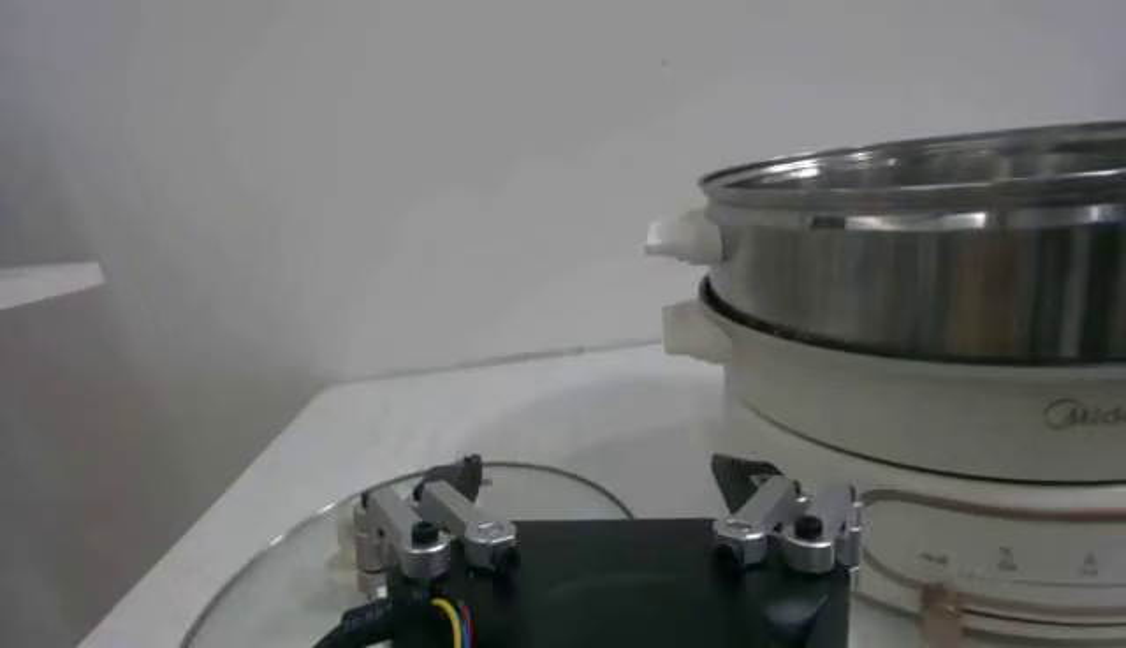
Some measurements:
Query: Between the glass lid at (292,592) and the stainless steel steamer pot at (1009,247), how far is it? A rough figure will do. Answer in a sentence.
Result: The direct distance between the stainless steel steamer pot at (1009,247) and the glass lid at (292,592) works out to 17 inches.
